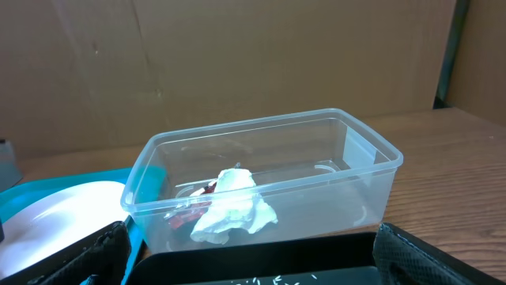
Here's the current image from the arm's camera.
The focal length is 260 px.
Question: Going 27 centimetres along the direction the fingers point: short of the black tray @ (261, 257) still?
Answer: No

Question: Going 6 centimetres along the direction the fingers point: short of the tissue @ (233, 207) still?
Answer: Yes

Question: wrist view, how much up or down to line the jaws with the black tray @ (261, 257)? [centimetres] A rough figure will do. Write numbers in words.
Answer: Down fifteen centimetres

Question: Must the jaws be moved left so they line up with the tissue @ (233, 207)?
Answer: Yes

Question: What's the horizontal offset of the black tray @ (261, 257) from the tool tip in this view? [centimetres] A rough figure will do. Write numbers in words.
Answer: Right one centimetre

